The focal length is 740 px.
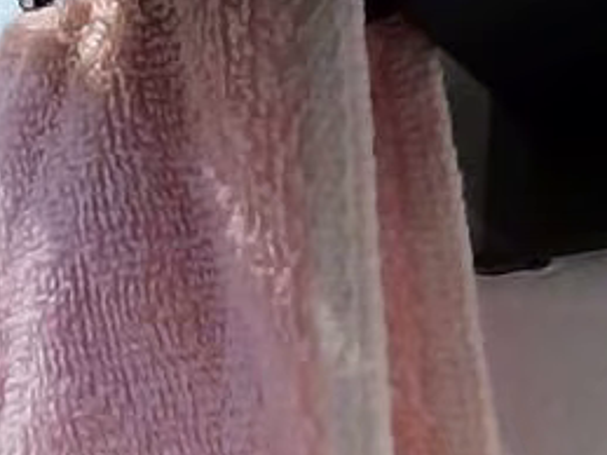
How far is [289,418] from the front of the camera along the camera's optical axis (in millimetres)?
108

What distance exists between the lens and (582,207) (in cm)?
16.1

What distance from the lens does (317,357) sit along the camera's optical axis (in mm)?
107

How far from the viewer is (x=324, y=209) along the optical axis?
0.349 ft

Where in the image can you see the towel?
(165,423)

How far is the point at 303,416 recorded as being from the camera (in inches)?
4.21

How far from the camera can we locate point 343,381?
109mm

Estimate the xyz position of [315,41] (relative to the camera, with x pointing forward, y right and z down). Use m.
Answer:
(0.101, 0.001, -0.024)

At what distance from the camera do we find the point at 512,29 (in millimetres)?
128

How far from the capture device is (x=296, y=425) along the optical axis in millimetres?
107

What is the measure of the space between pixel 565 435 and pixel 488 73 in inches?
3.08

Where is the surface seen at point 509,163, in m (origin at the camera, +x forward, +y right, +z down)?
(0.167, 0.040, -0.013)
